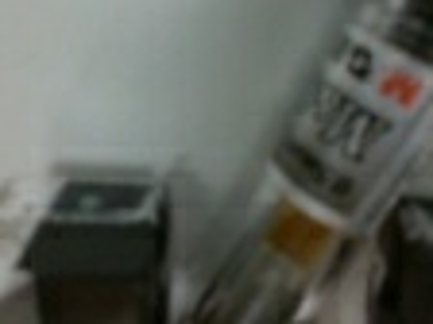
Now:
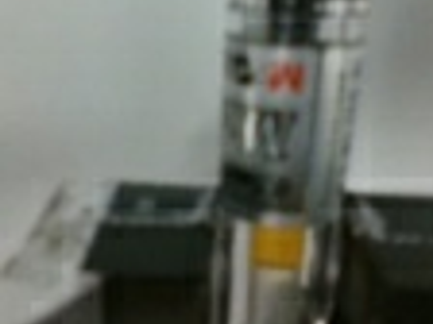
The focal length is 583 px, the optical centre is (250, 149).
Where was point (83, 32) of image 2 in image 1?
out of view
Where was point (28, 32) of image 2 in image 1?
out of view
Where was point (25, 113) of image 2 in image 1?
out of view
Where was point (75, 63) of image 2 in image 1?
out of view
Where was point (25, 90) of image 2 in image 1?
out of view
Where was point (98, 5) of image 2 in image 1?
out of view
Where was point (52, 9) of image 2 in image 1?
out of view
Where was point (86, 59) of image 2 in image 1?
out of view
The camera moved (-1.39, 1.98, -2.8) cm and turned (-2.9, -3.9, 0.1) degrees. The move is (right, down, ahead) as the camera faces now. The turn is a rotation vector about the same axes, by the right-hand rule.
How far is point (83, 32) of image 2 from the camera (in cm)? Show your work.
Same point in image 1: out of view, so can't triangulate
Estimated depth ≈ 9.7 cm
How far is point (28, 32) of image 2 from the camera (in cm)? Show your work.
Same point in image 1: out of view, so can't triangulate
Estimated depth ≈ 9.8 cm
